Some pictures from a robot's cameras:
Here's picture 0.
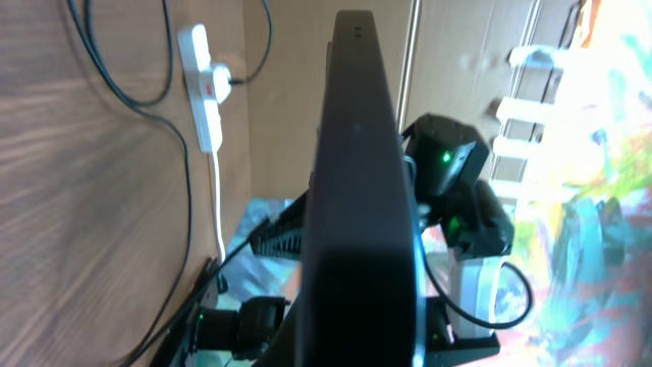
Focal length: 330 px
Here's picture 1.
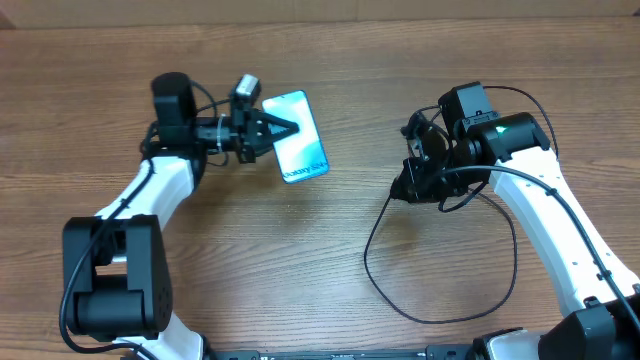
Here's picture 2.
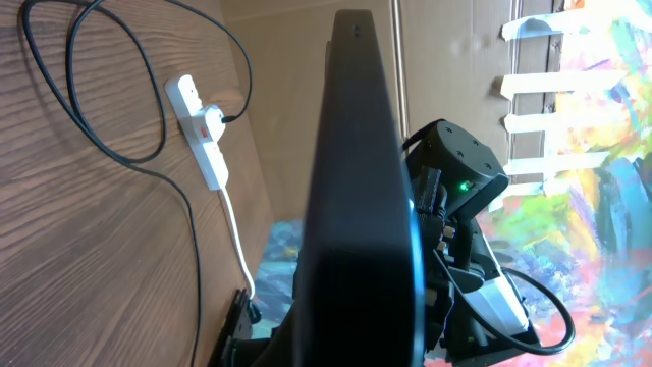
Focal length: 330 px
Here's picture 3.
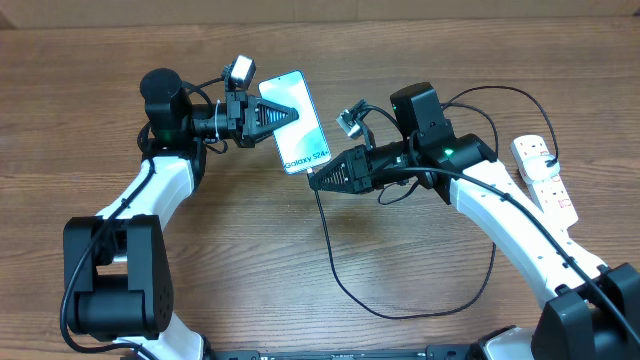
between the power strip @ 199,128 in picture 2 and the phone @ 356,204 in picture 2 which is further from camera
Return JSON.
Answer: {"estimate": "power strip"}
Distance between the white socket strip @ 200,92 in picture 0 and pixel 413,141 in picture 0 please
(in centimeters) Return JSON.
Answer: {"estimate_cm": 36}
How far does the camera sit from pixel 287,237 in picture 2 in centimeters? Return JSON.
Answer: {"estimate_cm": 112}
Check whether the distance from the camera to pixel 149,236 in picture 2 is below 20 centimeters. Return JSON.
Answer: {"estimate": false}
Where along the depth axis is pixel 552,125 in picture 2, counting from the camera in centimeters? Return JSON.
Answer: {"estimate_cm": 96}
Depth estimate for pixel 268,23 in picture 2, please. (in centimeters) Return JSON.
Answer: {"estimate_cm": 86}
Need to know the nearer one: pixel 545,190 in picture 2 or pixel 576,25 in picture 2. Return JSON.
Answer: {"estimate": "pixel 576,25 in picture 2"}
